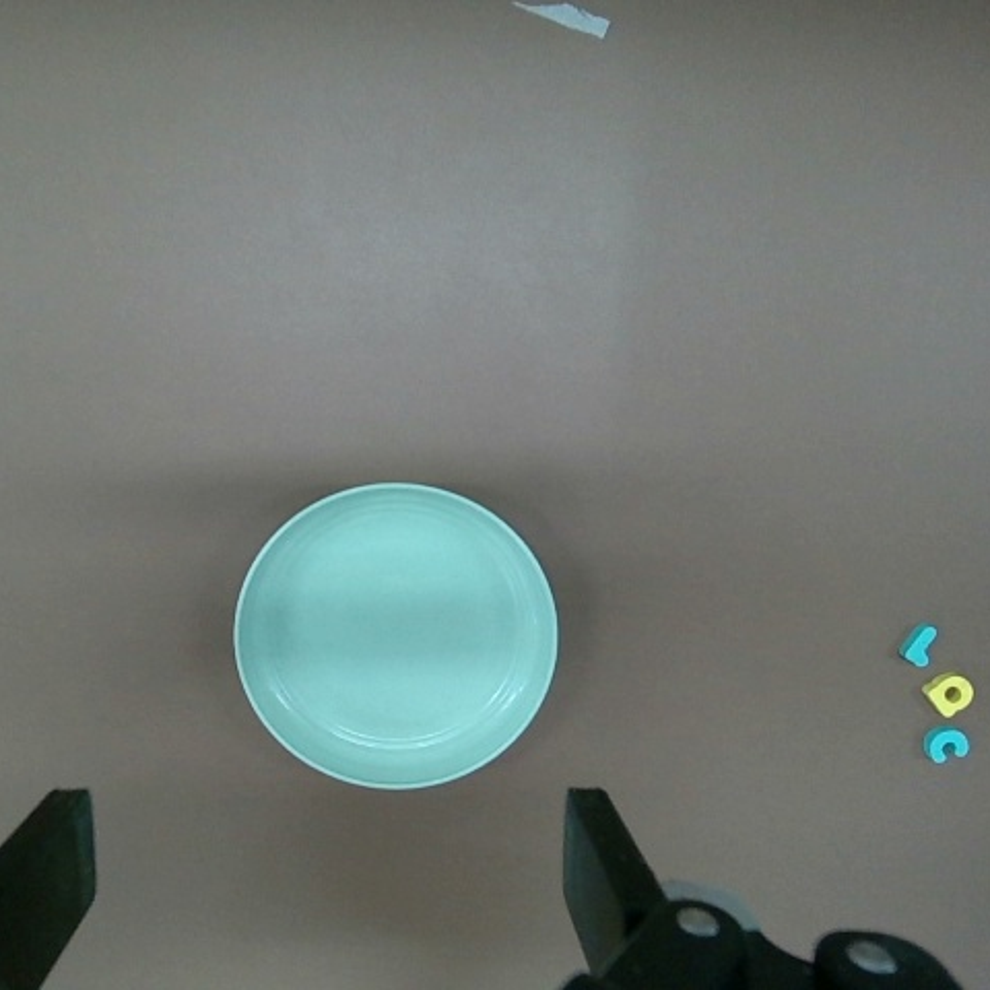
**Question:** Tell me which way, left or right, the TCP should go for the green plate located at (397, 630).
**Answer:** That's right.

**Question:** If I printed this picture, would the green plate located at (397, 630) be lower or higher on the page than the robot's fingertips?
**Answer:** The green plate located at (397, 630) is higher in the picture.

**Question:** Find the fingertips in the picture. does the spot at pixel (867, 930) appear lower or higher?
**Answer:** In the picture, the spot at pixel (867, 930) appears lower than the fingertips.

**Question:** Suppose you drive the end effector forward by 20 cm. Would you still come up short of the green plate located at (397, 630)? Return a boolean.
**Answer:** True

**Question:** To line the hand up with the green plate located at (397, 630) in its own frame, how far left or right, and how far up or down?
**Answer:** It's 1.9 cm right and 4.8 cm down.

